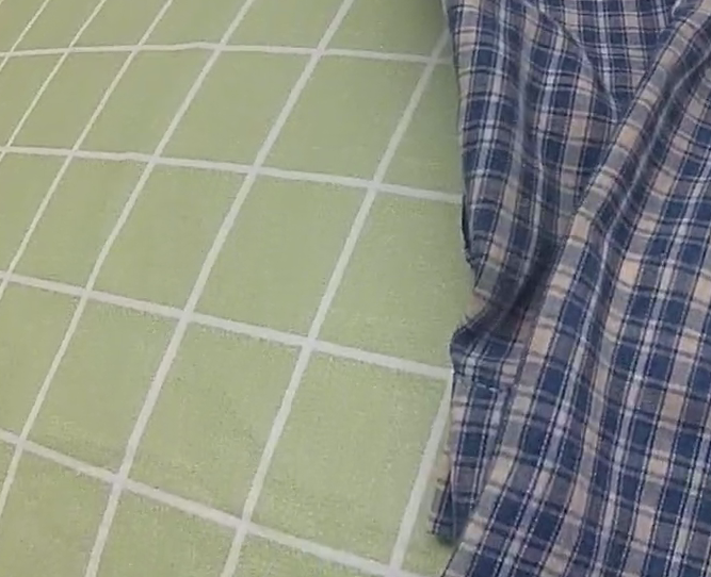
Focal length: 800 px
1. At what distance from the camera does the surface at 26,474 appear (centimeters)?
I'd say 20.5 centimeters.
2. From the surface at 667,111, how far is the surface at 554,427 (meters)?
~0.088 meters
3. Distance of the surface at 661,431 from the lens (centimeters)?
About 15.6 centimeters.
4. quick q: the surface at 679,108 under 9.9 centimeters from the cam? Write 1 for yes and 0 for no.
0
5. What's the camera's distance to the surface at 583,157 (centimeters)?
It's about 18.6 centimeters away.
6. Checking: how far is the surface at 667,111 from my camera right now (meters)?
Estimated at 0.185 meters.
